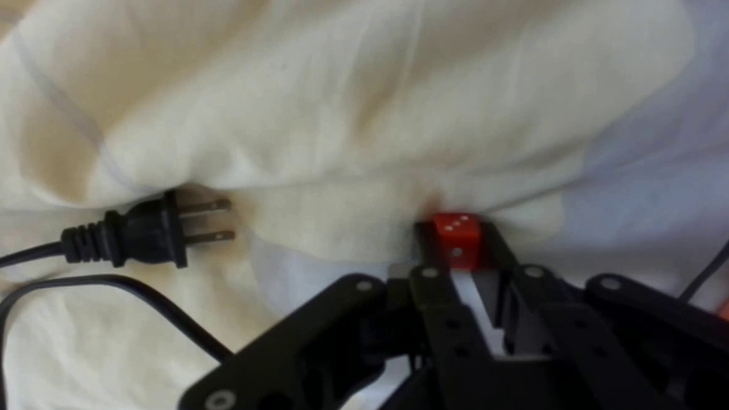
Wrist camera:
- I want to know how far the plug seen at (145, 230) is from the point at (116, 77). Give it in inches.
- about 2.0 inches
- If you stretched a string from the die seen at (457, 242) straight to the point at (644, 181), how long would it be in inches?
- about 2.6 inches
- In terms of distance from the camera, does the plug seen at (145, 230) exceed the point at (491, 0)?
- yes
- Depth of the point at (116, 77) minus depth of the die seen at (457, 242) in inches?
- about -1.0 inches
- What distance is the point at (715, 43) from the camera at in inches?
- about 4.6 inches
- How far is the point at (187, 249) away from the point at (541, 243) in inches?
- about 5.0 inches
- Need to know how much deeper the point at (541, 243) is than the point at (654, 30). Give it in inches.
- about 1.8 inches
